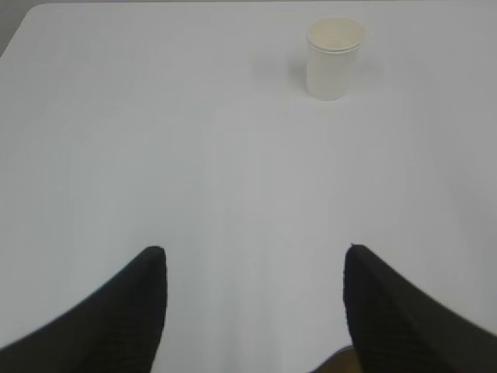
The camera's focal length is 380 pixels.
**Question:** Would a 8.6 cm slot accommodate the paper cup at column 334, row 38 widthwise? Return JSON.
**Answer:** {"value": true}

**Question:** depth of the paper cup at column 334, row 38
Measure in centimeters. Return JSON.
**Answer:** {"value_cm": 48.0}

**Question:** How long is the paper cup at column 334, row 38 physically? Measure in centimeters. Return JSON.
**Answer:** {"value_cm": 9.9}

